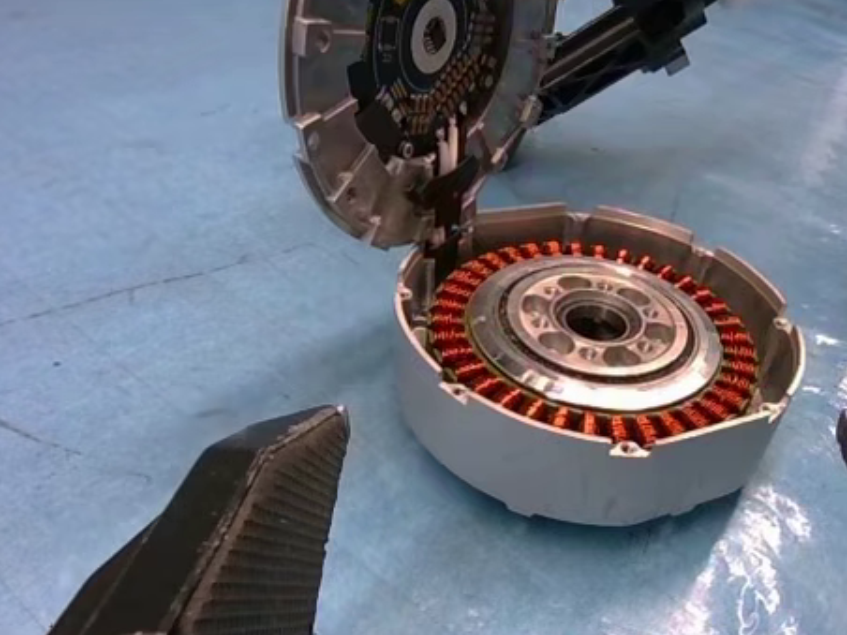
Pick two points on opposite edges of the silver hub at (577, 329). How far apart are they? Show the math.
True size ≈ 5.8 cm
Endpoints: (470, 305), (721, 363)
Apparent size = √((721 − 470)² + (363 − 305)²) = 258 px
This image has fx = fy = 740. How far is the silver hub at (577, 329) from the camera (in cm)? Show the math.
Distance from the camera = focal length × true size / apparent size = 740 × 5.8 / 258 = 16.6 cm
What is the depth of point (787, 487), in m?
0.179
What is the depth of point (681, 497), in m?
0.149
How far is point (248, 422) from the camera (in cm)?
16.9
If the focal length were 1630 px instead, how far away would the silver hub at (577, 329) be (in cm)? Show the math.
Distance from the camera = focal length × true size / apparent size = 1630 × 5.8 / 258 = 36.6 cm
